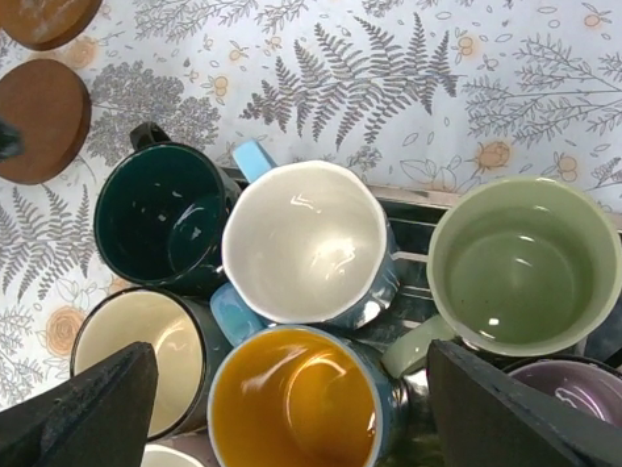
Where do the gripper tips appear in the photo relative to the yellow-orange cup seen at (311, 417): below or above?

Above

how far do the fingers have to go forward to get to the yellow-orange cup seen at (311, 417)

~73 millimetres

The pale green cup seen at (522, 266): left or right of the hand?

Right

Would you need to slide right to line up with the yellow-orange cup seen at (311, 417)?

Yes

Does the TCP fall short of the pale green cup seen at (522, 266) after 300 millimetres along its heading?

No

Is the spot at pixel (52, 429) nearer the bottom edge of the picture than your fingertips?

Yes

